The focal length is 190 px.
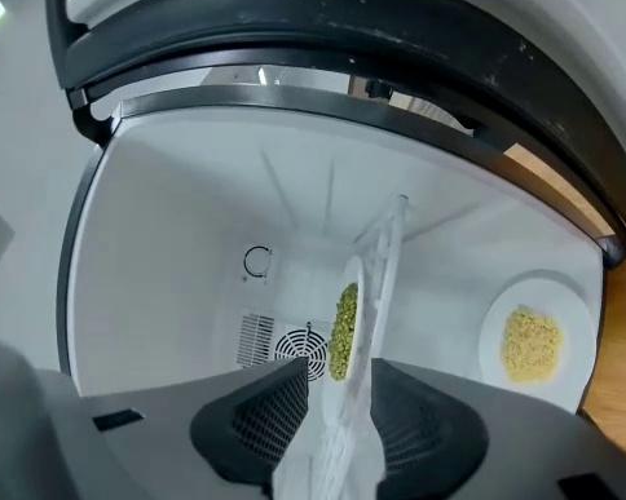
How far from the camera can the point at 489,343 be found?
0.17 m

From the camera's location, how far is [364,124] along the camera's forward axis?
3.08 inches

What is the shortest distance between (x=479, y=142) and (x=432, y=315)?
0.26 metres

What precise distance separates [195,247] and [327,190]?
15.4 centimetres

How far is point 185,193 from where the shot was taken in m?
0.16

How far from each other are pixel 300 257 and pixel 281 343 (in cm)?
12.4

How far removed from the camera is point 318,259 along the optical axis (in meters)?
0.28

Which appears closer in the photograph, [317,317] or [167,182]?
[167,182]

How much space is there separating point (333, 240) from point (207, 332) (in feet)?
0.69

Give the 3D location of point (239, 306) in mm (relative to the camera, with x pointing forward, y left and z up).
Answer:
(272, 107, -81)

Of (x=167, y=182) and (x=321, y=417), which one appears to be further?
(x=321, y=417)

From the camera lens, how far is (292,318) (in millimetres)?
265

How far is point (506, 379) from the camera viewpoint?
12.9cm

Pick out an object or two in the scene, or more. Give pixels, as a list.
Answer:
- yellow plate [532,340]
- pea plate [344,323]

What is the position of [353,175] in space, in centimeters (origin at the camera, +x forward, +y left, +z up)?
(10.9, -2.3, 4.4)

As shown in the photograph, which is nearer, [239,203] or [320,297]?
[239,203]

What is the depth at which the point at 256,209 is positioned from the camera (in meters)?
0.20

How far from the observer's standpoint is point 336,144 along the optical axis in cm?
8.9
